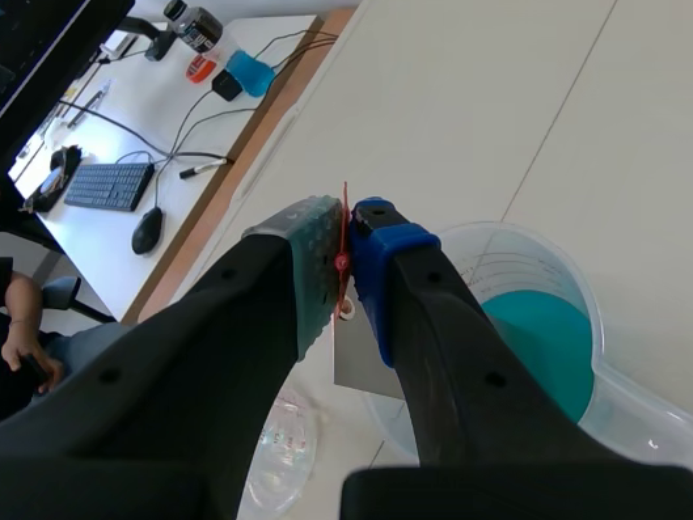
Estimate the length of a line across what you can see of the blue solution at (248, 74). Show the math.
Real span ~ 8.4 cm
Edges: (228, 63), (268, 85)
Apparent span = sqrt((268 - 228)**2 + (85 - 63)**2) = 46 px
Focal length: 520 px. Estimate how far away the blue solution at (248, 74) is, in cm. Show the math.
Distance from the camera = focal length * real span / apparent span = 520 * 8.4 / 46 = 95.0 cm
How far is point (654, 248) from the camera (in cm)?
25.2
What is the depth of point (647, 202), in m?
0.26
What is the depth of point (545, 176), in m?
0.31
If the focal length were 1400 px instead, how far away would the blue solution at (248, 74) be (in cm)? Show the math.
Distance from the camera = focal length * real span / apparent span = 1400 * 8.4 / 46 = 255.7 cm
